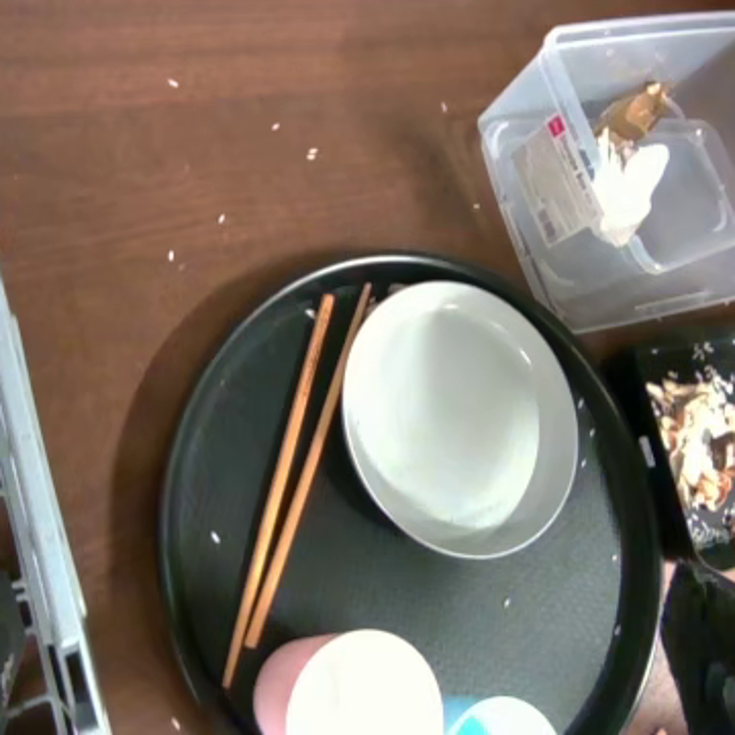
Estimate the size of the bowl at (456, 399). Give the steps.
Physical size ≈ 18.6 cm
Edges: (397, 295), (522, 545)
Size in pixels = √((522 − 397)² + (545 − 295)²) = 280 px
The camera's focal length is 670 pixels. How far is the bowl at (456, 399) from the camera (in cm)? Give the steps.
Distance from the camera = focal length × physical size / size in pixels = 670 × 18.6 / 280 = 44.5 cm
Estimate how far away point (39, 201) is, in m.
0.390
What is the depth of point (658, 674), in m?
0.476
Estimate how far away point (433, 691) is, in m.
0.309
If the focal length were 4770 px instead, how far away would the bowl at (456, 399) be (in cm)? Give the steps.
Distance from the camera = focal length × physical size / size in pixels = 4770 × 18.6 / 280 = 316.9 cm
